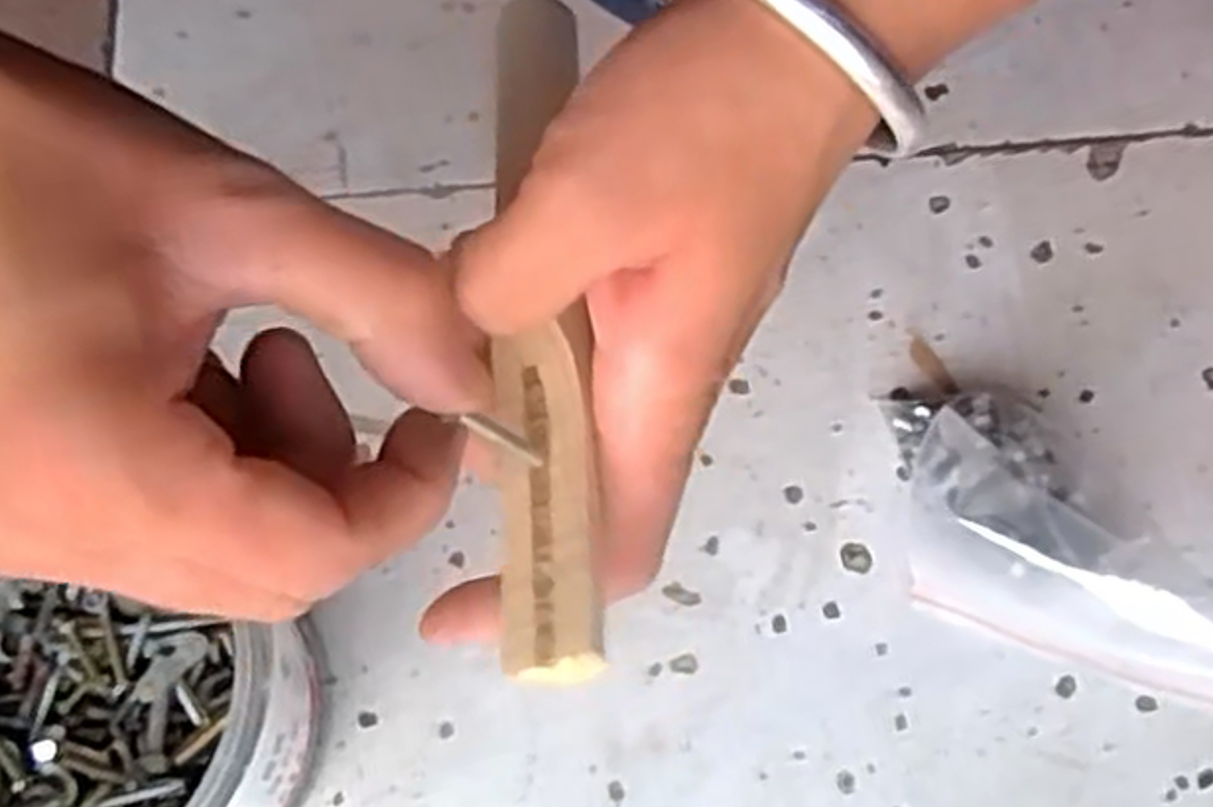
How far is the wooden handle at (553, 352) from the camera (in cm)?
27.0
